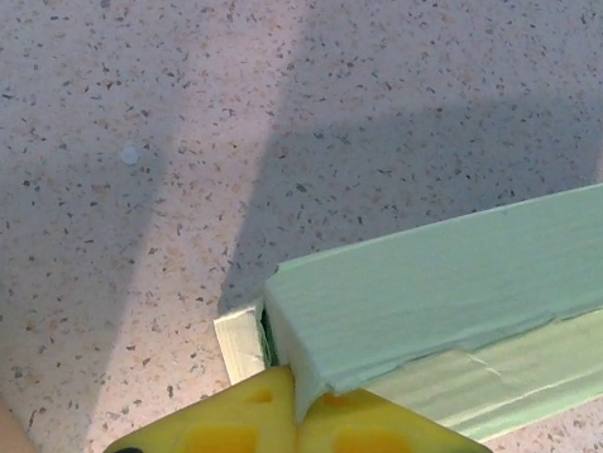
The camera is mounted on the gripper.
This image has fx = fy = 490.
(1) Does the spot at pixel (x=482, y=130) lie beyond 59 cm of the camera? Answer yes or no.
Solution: no
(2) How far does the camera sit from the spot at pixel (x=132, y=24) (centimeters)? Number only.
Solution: 21.2
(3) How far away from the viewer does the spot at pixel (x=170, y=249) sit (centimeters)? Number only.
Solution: 19.5
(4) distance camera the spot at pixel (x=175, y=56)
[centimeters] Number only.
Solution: 21.3
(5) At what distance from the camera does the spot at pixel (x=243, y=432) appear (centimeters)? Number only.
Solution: 7.0
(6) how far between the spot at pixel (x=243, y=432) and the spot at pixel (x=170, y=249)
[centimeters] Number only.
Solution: 13.4
